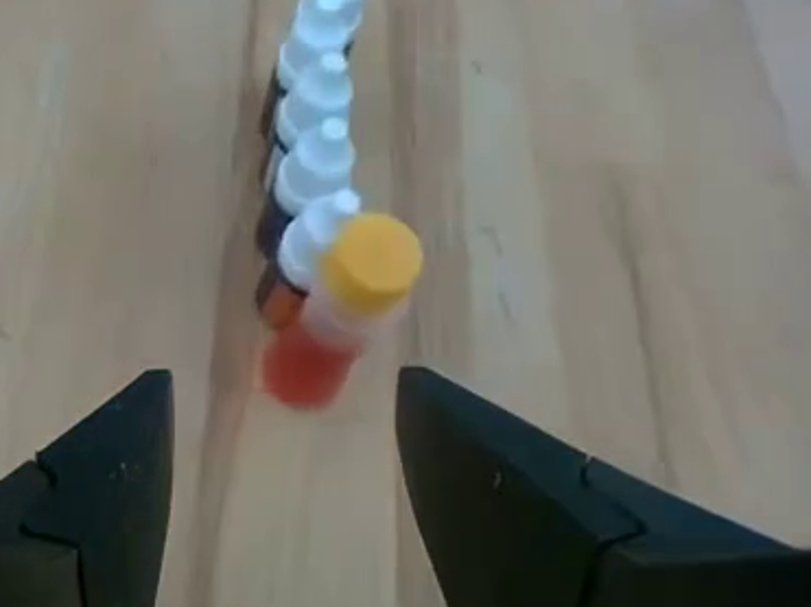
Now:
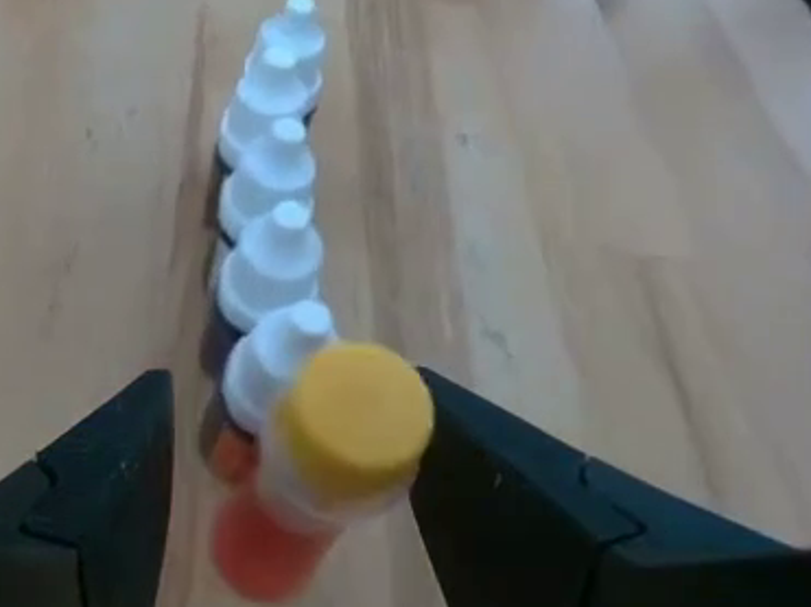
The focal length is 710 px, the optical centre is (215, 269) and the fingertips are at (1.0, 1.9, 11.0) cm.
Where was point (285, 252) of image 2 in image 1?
[329, 156]
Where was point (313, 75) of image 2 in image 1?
[355, 14]
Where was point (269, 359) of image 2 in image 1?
[315, 231]
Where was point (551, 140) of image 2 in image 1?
[554, 69]
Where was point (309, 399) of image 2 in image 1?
[343, 249]
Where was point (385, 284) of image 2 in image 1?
[403, 181]
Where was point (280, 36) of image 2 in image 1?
out of view
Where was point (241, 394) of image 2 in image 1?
[292, 258]
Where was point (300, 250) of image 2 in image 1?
[340, 155]
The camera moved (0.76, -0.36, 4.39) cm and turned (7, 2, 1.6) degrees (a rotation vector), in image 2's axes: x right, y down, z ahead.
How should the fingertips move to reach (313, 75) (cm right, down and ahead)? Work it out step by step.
In image 1: (355, 14)
Lens distortion: small
With the camera's turn undone = (355, 14) rotated by (-7, -2, -1.6) degrees = (319, 106)
Shift in y = 106 - 75 = 31 px
Pixels from centre = 106 - 269 = -163 px
Depth = (focal length · move down - pixels from centre · move ahead) / shift = (710 · (-0.36) - (-163) · 4.39) / 31 = (-255.6 - (-715.57)) / 31 = 459.97 / 31 = 14.8 cm
Right of the camera = (x - centre x) · depth / focal length = (313 - 215) · 14.8 / 710 = 2.0 cm
Down from the camera = (y - centre y) · depth / focal length = (75 - 269) · 14.8 / 710 = -4.0 cm
From the fingertips = (right, down, depth) - fingertips = (2.0, -4.0, 14.8) - (1.0, 1.9, 11.0) = (1.0, -5.9, 3.8) cm
Between the fingers? no
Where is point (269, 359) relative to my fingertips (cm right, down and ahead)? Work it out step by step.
In image 1: (315, 231)
Lens distortion: small
With the camera's turn undone = (315, 231) rotated by (-7, -2, -1.6) degrees = (290, 315)
Shift in y = 315 - 359 = -44 px
Pixels from centre = 315 - 269 = 46 px
Depth = (focal length · move down - pixels from centre · move ahead) / shift = (710 · (-0.36) - 46 · 4.39) / (-44) = (-255.6 - 201.94) / (-44) = -457.54 / (-44) = 10.4 cm
Right of the camera = (x - centre x) · depth / focal length = (269 - 215) · 10.4 / 710 = 0.8 cm
Down from the camera = (y - centre y) · depth / focal length = (359 - 269) · 10.4 / 710 = 1.3 cm
From the fingertips = (right, down, depth) - fingertips = (0.8, 1.3, 10.4) - (1.0, 1.9, 11.0) = (-0.2, -0.6, -0.6) cm
Between the fingers? yes
